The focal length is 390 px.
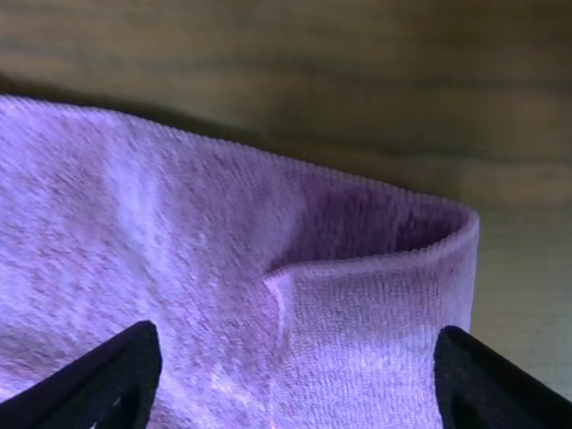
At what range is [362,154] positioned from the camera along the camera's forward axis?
0.147 meters

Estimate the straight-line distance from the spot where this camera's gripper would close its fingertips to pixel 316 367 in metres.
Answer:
0.052

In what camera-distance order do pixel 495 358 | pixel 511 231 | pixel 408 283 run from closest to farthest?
pixel 495 358 < pixel 408 283 < pixel 511 231

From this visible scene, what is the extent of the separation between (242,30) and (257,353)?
0.121 metres

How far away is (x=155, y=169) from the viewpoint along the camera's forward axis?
137mm

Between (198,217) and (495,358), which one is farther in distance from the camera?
(198,217)

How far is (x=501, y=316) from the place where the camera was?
0.157 m

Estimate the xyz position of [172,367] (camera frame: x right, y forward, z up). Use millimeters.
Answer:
(-43, 145, -57)

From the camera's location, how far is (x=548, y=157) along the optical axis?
15.1cm

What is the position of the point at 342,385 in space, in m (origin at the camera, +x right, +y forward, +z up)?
(0.021, 0.142, -0.063)

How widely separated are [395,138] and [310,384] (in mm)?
98

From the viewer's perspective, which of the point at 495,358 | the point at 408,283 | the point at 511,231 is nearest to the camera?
the point at 495,358

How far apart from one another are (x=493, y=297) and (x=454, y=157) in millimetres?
60

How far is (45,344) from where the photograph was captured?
145 mm

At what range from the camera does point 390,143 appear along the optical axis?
0.483ft

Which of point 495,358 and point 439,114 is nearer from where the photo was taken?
point 495,358

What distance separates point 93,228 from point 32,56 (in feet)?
0.213

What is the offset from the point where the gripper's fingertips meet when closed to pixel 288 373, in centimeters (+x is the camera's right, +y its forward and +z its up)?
(-0.1, 4.9, -2.5)

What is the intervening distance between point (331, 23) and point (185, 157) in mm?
73

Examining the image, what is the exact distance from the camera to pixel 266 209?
0.144m

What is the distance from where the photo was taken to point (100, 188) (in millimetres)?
142

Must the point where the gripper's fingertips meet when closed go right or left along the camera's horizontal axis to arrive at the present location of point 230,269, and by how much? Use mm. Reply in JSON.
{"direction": "left", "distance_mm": 22}

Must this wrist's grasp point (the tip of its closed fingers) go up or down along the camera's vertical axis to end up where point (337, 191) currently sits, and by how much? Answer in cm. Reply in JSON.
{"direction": "up", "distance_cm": 4.3}

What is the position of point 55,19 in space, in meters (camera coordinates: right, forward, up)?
(-0.082, 0.138, 0.069)

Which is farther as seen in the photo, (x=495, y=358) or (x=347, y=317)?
(x=347, y=317)

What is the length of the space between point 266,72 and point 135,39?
0.159 feet

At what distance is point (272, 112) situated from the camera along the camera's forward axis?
144 mm
